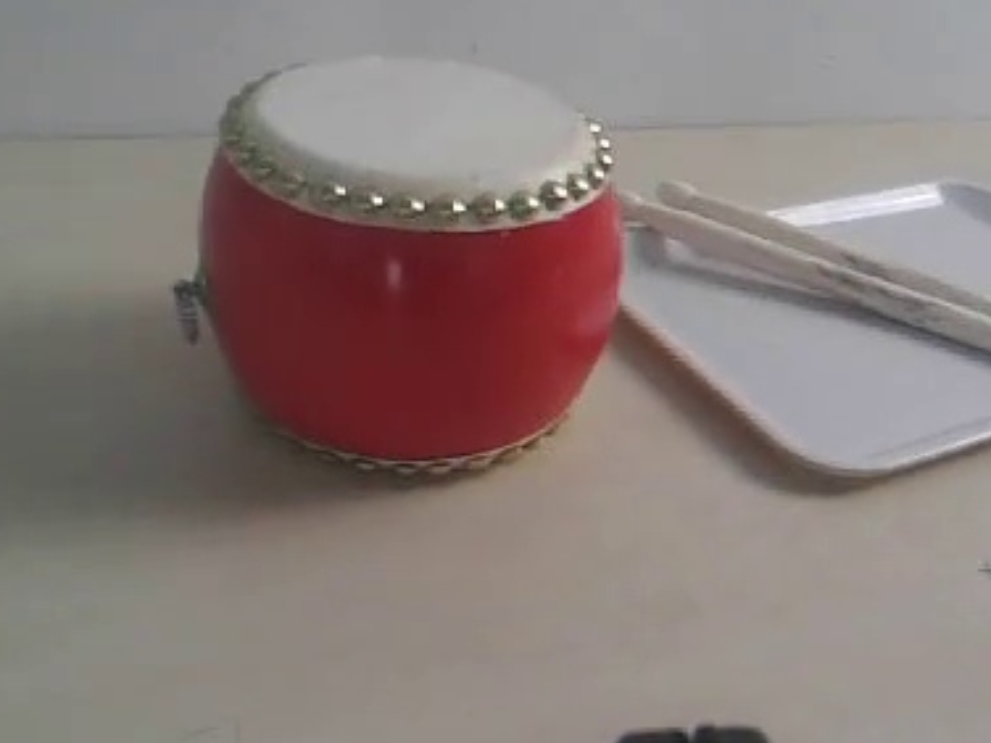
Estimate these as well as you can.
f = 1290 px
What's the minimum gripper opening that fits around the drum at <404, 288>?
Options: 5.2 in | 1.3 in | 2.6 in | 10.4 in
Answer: 5.2 in
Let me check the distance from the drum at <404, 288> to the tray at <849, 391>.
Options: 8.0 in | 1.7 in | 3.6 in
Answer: 8.0 in
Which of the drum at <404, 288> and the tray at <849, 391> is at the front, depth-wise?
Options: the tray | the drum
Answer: the drum
